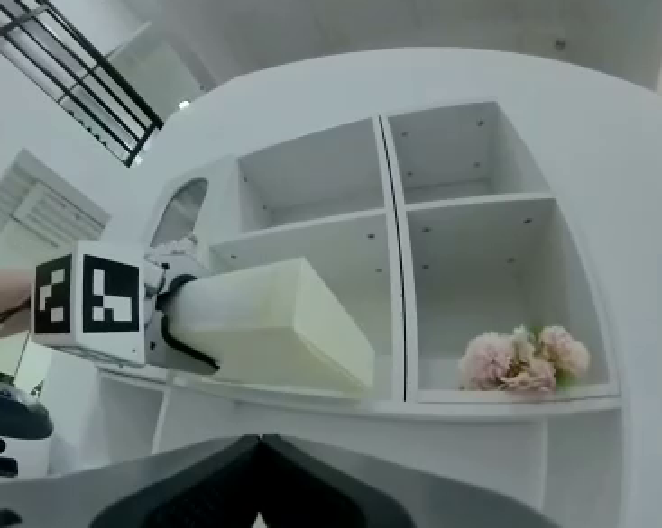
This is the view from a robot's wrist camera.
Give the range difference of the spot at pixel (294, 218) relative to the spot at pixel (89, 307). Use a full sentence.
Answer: The spot at pixel (294, 218) is more remote from the camera than the spot at pixel (89, 307) by 0.759 metres.
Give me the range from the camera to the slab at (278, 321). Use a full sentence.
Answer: From the viewpoint of this photo, the slab at (278, 321) is 0.184 metres away.
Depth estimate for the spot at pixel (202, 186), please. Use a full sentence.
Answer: In this image, the depth of the spot at pixel (202, 186) is roughly 0.719 metres.
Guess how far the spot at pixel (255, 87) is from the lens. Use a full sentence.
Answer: Seen from the camera, the spot at pixel (255, 87) lies at a depth of 1.765 metres.
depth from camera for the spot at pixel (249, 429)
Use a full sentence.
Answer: The z-distance from the camera to the spot at pixel (249, 429) is 0.565 metres.
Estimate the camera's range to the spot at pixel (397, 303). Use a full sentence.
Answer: In this image, the depth of the spot at pixel (397, 303) is roughly 0.398 metres.
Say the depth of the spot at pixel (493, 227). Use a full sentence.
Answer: Measured from the camera, the spot at pixel (493, 227) is 0.492 metres away.
